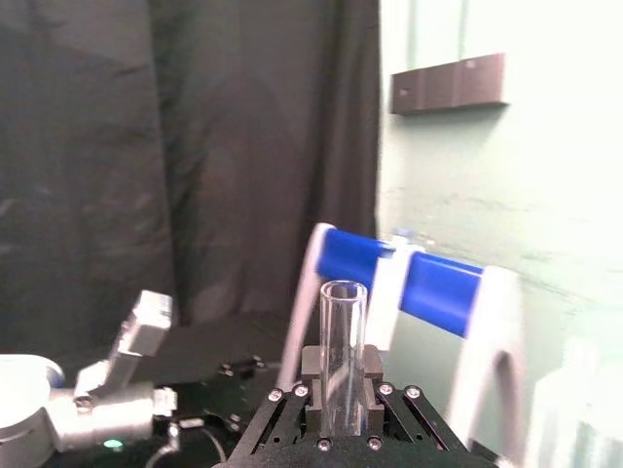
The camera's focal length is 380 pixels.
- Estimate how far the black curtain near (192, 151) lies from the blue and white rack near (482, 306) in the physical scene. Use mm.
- 631 mm
